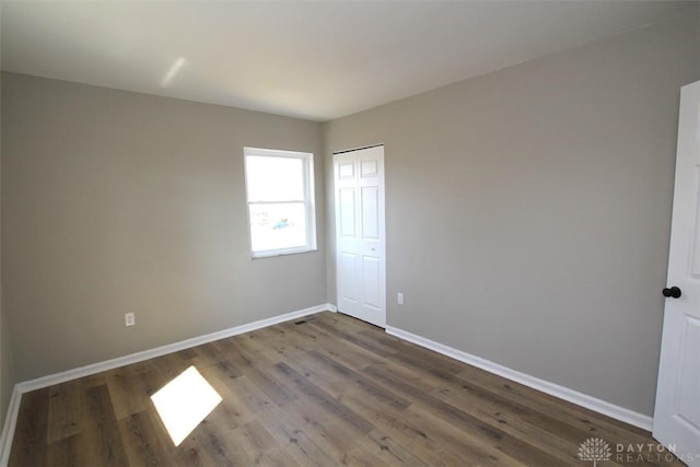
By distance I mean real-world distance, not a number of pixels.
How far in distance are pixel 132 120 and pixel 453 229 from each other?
3.04 metres

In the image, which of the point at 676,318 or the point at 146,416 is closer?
the point at 676,318

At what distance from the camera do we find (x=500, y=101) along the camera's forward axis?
2635mm

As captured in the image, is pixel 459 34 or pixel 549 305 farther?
pixel 549 305

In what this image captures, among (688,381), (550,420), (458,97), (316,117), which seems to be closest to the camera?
(688,381)

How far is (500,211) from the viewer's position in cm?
271

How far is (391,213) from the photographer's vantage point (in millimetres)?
3604

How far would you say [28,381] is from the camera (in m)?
2.65

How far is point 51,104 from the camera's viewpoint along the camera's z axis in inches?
104

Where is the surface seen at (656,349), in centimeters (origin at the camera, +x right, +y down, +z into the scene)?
(187, 71, 205)

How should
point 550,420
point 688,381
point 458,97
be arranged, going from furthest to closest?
point 458,97 > point 550,420 > point 688,381

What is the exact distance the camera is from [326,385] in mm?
2701

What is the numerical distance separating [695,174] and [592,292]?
0.90m

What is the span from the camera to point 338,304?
14.6 feet

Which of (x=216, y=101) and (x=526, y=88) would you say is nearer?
(x=526, y=88)

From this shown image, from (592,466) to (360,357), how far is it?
1.83 m

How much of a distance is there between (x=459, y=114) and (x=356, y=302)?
96.5 inches

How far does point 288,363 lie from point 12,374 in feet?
6.66

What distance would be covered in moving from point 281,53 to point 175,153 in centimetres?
162

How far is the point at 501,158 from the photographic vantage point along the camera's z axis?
267cm

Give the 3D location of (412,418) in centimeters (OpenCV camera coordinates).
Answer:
(42, 124, 226)

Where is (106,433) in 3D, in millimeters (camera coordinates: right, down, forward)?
(-1564, 1286, 2154)

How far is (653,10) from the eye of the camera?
183 centimetres
